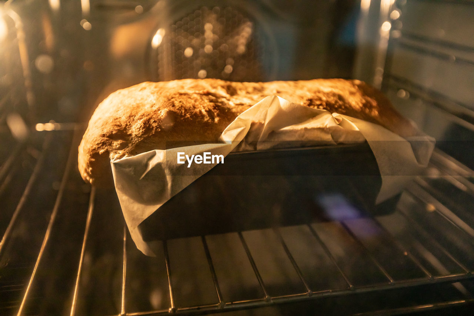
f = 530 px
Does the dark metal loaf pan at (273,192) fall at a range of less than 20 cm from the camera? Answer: No.
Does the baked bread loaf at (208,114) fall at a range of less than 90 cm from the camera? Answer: Yes.
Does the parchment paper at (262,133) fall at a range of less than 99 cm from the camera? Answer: Yes.
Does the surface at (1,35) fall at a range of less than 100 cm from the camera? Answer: Yes.
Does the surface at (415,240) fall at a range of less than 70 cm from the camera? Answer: Yes.
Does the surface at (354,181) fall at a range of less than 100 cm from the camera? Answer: Yes.
